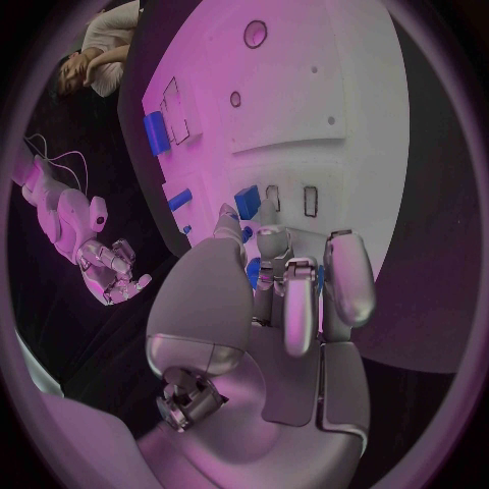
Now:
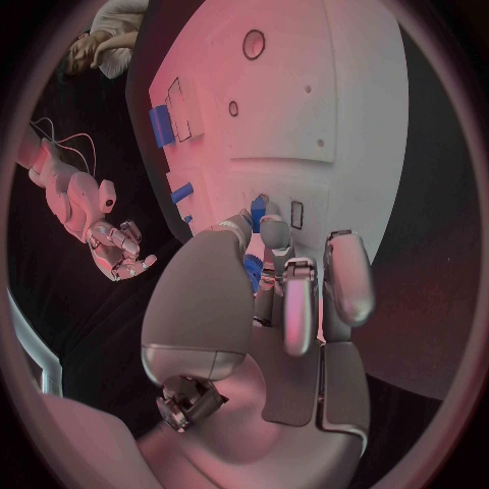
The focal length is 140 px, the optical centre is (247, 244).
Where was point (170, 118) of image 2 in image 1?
[165, 123]
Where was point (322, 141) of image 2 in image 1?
[333, 118]
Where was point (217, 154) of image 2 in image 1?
[218, 152]
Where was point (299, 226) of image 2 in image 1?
[313, 214]
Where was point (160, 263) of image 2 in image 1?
[156, 282]
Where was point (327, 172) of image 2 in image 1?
[339, 151]
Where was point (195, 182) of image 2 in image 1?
[193, 187]
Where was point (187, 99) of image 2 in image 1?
[185, 98]
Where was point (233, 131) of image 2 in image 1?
[236, 123]
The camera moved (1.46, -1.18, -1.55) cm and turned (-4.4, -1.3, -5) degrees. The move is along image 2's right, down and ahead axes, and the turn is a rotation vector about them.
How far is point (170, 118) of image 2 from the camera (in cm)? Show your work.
In image 1: (165, 123)
Lens distortion: too large to triangulate
Depth by eye ≈ 17.7 cm
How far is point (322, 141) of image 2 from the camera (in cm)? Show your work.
In image 1: (333, 118)
Lens distortion: too large to triangulate
Depth by eye ≈ 8.1 cm
